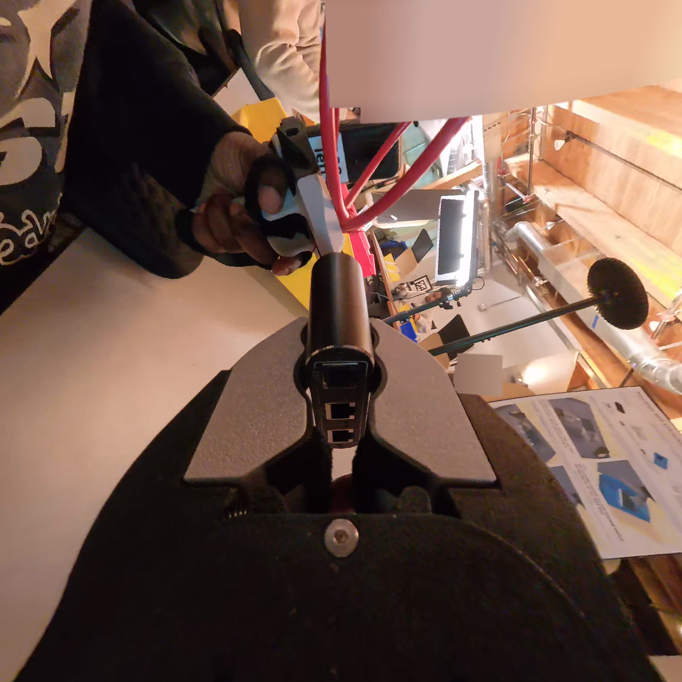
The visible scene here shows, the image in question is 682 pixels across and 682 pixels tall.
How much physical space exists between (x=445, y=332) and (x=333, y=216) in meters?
2.227

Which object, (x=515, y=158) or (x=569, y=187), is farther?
(x=515, y=158)

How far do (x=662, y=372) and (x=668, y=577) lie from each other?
4.525m

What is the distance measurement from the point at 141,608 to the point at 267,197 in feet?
0.589

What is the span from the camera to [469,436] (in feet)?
0.239

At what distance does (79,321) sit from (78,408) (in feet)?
0.179

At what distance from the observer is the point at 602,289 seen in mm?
1590

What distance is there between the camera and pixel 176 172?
21.5cm

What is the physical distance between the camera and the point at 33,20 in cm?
10.6

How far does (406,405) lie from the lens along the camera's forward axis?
0.082 meters

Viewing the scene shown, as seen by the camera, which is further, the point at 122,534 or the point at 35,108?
the point at 35,108

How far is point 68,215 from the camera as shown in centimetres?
19.8

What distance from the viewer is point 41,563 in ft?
0.433

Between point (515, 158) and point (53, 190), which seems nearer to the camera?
point (53, 190)

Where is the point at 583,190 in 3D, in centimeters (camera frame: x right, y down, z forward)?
(321.3, -199.6, 379.7)

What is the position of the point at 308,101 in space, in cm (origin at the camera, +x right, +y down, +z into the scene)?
(-8.4, -61.8, 73.8)

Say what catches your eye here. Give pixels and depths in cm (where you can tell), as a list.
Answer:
- yellow bin (265, 118): 43.5 cm
- red cord (327, 113)
- black switch (339, 306): 9.8 cm
- printed sheet (590, 461): 53.4 cm

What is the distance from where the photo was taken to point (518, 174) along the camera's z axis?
4.557 meters
